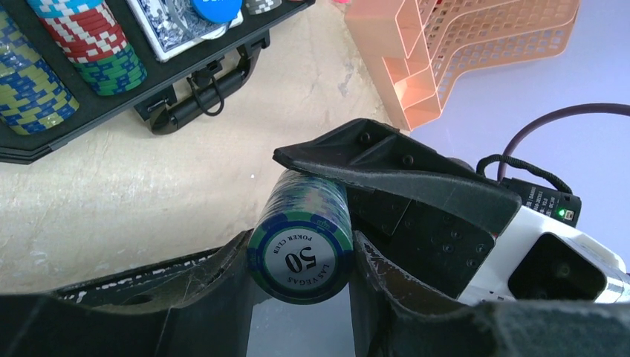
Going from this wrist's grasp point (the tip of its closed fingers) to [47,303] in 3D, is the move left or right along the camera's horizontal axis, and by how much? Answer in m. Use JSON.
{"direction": "left", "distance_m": 0.020}

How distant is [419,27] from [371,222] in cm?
42.6

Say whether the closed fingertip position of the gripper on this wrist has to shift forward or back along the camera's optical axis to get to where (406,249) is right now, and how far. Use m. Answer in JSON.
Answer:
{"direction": "forward", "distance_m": 0.052}

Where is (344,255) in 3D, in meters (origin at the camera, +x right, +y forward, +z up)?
(0.009, 0.114, -0.026)

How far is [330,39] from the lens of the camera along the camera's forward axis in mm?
486

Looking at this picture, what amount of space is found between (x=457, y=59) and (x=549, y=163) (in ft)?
0.996

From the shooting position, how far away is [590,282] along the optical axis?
146mm

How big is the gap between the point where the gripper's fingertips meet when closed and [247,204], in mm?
313

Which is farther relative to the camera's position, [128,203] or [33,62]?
[128,203]

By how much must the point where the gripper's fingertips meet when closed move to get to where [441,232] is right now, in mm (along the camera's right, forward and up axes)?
(80, 40, -5)

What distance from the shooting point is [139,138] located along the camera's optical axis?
0.306 metres

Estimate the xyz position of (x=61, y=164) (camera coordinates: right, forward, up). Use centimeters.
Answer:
(-21.4, 26.2, 1.4)

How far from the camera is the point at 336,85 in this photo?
0.531 meters

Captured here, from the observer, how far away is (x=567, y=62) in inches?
25.87

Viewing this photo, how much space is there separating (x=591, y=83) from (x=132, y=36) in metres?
0.800

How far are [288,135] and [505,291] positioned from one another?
353 millimetres

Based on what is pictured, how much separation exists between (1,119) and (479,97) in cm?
82.5

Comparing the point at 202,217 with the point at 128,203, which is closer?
the point at 128,203

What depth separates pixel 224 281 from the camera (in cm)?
7.8

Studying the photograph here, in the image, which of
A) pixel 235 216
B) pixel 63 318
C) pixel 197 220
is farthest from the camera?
pixel 235 216

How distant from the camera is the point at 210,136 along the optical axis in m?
0.367

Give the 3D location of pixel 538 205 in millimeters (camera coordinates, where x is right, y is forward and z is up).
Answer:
(153, 221, -17)

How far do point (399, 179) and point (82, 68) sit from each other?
21.5cm

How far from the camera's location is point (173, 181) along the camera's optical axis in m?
0.347

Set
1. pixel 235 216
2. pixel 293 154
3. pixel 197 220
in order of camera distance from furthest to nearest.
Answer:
pixel 235 216 → pixel 197 220 → pixel 293 154

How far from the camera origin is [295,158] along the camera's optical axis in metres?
0.143

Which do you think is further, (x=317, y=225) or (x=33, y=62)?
(x=33, y=62)
